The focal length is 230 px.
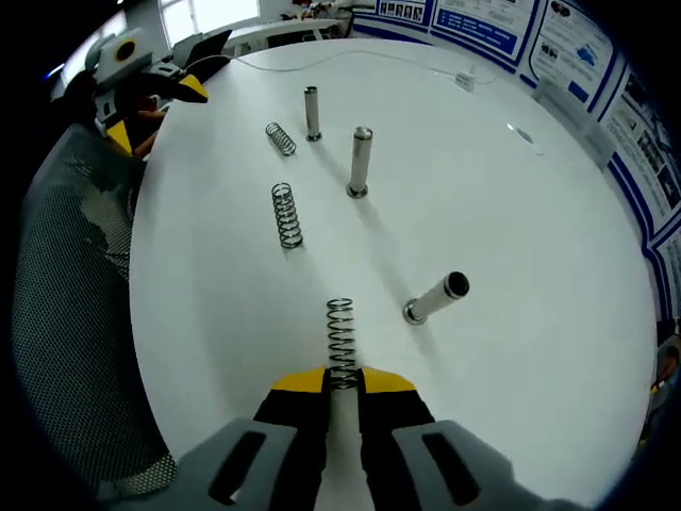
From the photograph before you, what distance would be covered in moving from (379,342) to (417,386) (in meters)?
0.04

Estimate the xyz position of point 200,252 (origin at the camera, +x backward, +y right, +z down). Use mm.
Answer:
(-150, -113, -8)

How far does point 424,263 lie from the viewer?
0.497 feet

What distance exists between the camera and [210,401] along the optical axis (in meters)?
0.11

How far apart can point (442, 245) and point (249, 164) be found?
186 millimetres

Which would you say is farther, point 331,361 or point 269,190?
point 269,190

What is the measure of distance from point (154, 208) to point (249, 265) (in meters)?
0.15

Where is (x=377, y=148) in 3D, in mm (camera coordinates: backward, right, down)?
(-200, 32, -112)

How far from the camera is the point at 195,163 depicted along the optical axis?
19.2 centimetres

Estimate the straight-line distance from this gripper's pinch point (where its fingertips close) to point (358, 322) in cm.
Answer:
2.7

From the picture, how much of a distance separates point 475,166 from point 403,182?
0.10 meters

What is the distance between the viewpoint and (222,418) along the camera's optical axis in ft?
0.34

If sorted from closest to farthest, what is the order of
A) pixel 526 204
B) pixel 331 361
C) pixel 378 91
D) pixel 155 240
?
pixel 331 361 < pixel 155 240 < pixel 526 204 < pixel 378 91

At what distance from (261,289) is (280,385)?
0.07 metres

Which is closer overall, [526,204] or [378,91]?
[526,204]

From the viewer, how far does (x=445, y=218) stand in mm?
168

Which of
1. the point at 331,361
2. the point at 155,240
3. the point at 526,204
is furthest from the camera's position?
the point at 526,204

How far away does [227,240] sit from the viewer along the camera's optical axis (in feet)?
0.51

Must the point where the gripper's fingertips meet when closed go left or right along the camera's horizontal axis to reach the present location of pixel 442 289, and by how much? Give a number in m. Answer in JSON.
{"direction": "right", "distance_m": 0.038}

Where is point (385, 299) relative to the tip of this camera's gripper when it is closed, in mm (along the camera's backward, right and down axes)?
(-15, 22, -38)

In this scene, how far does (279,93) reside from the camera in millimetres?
258

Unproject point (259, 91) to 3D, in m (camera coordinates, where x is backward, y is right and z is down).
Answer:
(-0.267, -0.140, -0.279)

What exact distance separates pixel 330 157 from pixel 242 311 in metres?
0.15

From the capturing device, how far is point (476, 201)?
0.18m

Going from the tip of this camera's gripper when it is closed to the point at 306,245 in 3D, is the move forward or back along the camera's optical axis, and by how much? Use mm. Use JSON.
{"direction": "forward", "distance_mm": 29}

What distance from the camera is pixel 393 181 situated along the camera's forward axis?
18.1 cm

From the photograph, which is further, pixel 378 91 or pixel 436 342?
pixel 378 91
